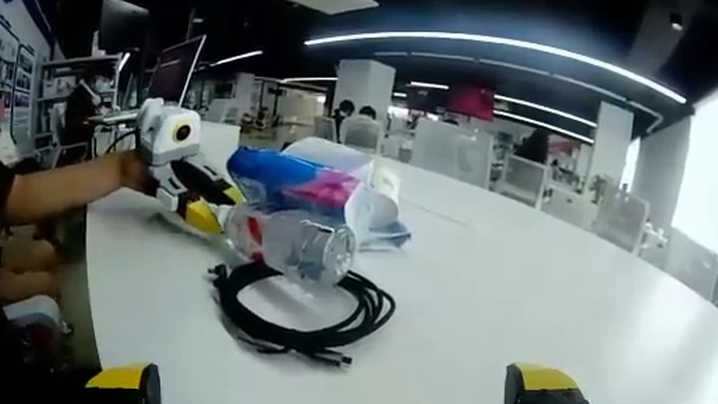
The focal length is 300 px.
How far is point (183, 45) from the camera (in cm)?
74.4
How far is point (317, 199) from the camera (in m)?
0.244
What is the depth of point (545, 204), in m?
2.035
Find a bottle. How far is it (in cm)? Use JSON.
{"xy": [307, 250], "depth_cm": 23.5}
